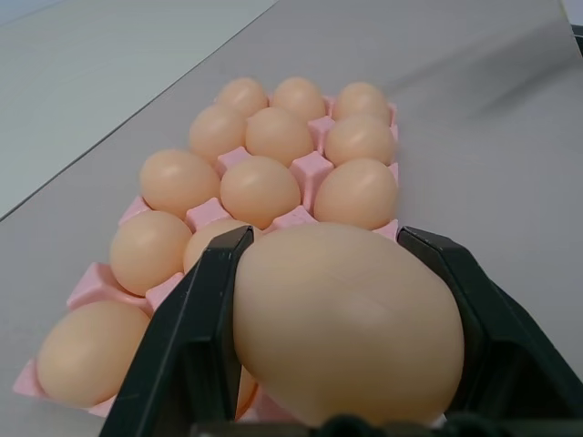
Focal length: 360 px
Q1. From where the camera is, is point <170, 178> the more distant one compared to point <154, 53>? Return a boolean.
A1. False

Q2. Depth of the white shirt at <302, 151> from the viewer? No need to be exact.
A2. Not visible.

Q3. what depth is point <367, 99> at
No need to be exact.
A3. About 9 inches.

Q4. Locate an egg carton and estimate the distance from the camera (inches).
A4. <311, 170>, 8 inches

